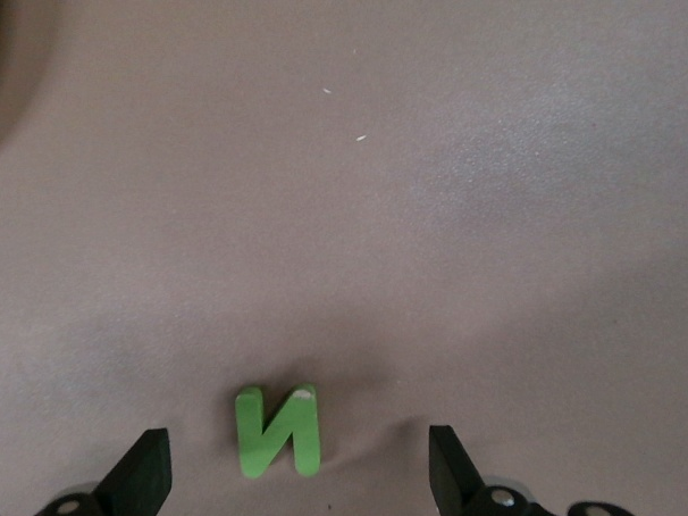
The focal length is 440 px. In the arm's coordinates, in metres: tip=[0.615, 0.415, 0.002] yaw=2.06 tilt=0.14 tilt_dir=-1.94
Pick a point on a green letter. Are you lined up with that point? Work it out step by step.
Green letter: pixel (296, 419)
Spot straight below the gripper: (299, 434)
Offset right in the image ≈ 0.000 m
Offset up in the image ≈ 0.007 m
Image right, in the arm's axes = (cos(yaw), sin(yaw)) = (cos(2.06), sin(2.06)) = (-0.470, 0.883)
Image up, in the arm's axes = (-sin(yaw), cos(yaw)) = (-0.883, -0.470)
Move = offset right × image right + offset up × image up = 0.000 × (-0.470, 0.883) + 0.007 × (-0.883, -0.470) = (-0.006, -0.003) m
Target = tip + move = (0.615, 0.415) + (-0.006, -0.003) = (0.609, 0.412) m
Length of the move = √((-0.006)² + (-0.003)²) = 0.007 m
Lined up (within 0.02 m)? 0.007 < 0.02, so yes
